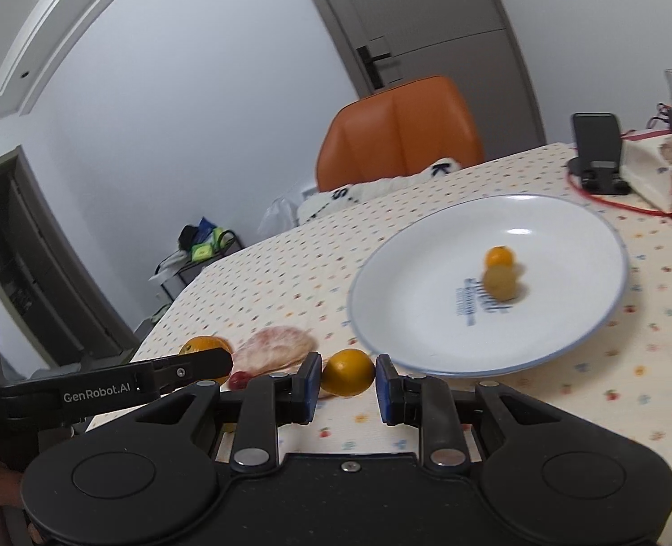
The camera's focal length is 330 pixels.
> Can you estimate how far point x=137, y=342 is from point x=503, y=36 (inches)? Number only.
131.2
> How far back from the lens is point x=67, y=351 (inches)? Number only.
106.2
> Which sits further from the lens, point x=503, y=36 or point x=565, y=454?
point x=503, y=36
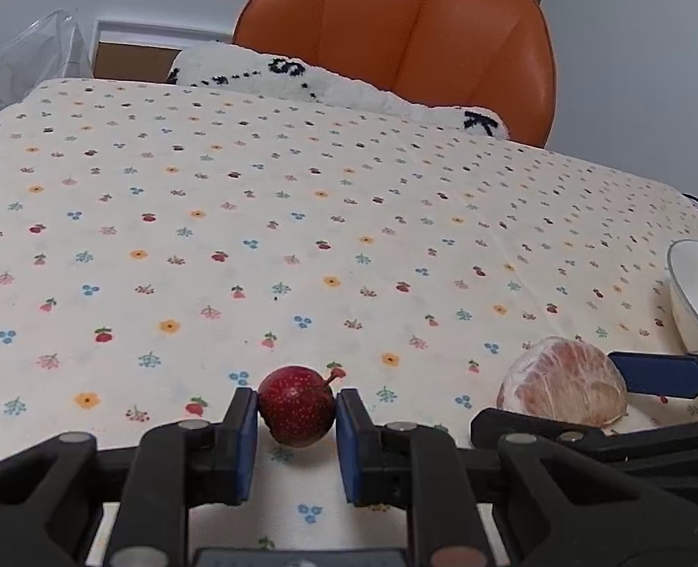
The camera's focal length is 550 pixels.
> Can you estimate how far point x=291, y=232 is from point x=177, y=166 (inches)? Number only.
3.4
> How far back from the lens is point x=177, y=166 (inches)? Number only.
12.0
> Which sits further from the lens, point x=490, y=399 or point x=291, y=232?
point x=291, y=232
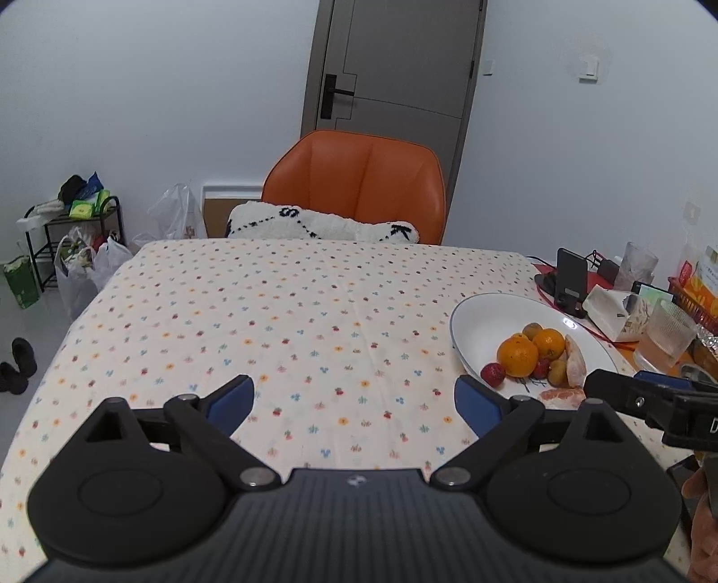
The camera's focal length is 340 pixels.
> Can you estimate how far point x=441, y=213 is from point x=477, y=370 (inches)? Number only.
20.3
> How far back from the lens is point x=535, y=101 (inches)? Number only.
42.1
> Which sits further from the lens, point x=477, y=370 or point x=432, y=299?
point x=432, y=299
